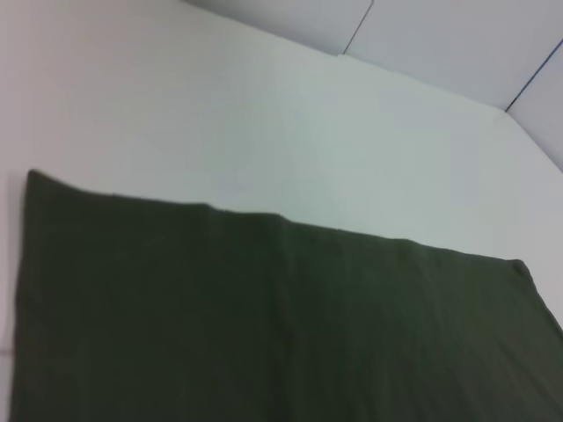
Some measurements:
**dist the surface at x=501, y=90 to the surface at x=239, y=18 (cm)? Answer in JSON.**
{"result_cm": 53}

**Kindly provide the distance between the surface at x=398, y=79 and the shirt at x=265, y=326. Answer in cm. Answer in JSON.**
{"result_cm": 65}

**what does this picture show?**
a piece of dark green fabric, maybe a garment, lying on a plain white surface.

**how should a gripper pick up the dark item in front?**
pinch it gently at an edge or corner and lift slowly, since it's soft and floppy.

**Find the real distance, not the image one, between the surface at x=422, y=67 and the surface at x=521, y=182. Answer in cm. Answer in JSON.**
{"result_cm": 27}

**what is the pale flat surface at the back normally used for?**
probably for resting things on

